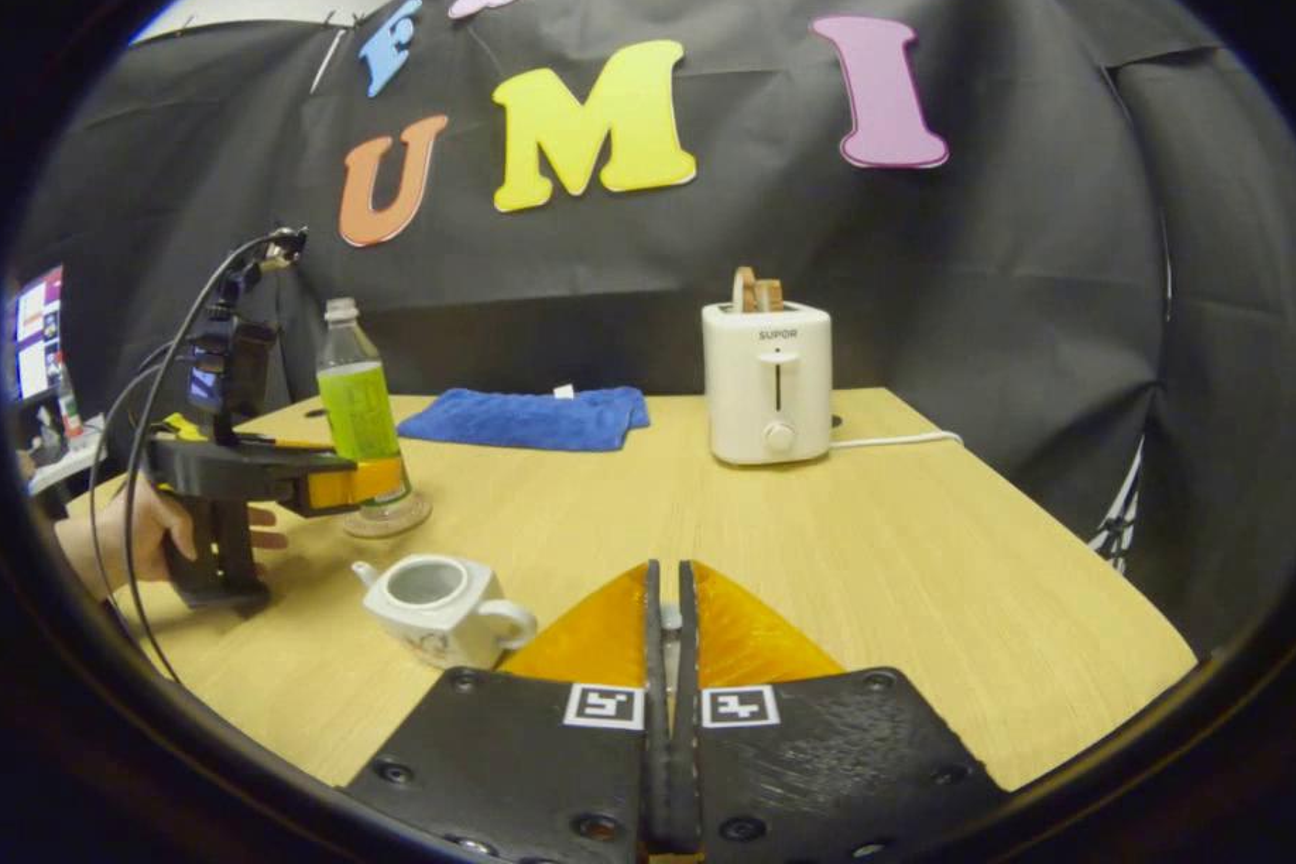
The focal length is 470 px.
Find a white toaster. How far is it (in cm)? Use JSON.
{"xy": [767, 350], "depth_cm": 43.3}
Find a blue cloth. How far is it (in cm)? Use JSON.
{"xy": [473, 417], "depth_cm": 62.3}
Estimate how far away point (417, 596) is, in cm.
19.0
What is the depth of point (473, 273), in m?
0.790
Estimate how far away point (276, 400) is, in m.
1.015
